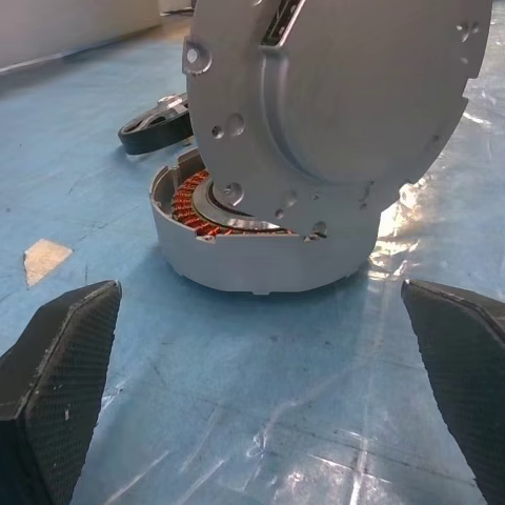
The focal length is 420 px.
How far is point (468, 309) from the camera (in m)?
0.079
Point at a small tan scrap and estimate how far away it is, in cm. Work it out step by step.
Pixel: (43, 260)
Edges: (24, 272), (60, 244)
Size in pixels = √((60 - 24)² + (272 - 244)²) = 46 px
Actual size ≈ 2.2 cm
Distance from the camera = focal length × actual size / size in pixels = 420 × 2.2 / 46 = 20.1 cm
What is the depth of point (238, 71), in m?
0.097
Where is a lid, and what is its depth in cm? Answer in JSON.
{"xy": [342, 95], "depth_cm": 10.2}
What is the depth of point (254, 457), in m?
0.109
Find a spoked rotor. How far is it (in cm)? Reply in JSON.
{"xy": [155, 125], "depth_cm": 26.8}
